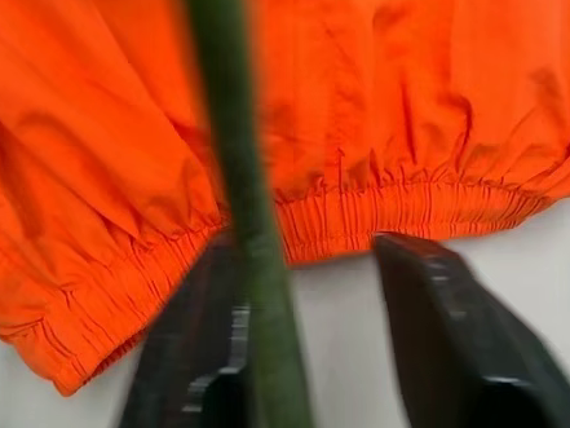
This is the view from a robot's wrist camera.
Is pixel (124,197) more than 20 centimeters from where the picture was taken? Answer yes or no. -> no
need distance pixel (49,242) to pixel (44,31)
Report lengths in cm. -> They're about 5 centimeters apart.
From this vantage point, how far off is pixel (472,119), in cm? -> 15 centimeters or so.
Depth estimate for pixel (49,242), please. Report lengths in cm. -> Roughly 13 centimeters.
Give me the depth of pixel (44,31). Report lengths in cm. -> That's 13 centimeters.
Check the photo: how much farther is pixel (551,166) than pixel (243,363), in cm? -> Something like 10 centimeters.
